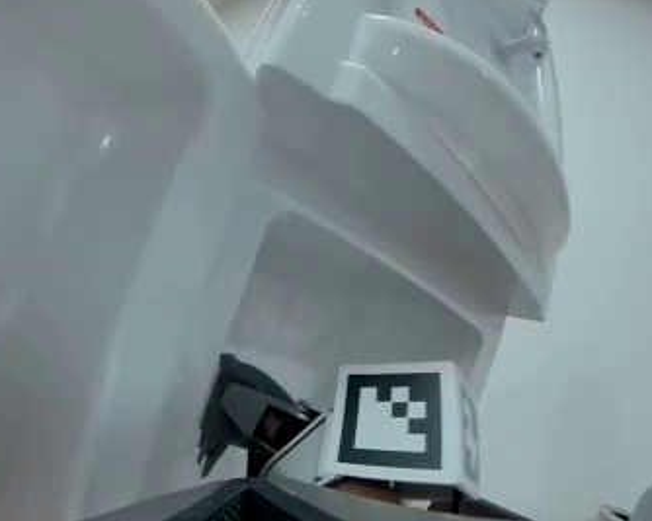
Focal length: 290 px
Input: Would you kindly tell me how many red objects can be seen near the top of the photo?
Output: There is one red object near the top.
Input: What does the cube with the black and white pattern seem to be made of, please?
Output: Plastic, by the look of it.
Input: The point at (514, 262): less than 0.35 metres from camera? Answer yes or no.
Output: Yes
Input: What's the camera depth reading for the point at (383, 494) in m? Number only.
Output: 0.121
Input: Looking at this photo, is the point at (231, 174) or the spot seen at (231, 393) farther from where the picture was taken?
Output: spot seen at (231, 393)
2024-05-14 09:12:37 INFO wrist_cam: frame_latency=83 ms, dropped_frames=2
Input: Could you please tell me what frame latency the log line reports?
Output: The log line reports a frame latency of 83 ms.
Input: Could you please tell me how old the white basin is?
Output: Can't tell from the photo.
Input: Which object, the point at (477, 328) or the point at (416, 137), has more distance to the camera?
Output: point at (477, 328)
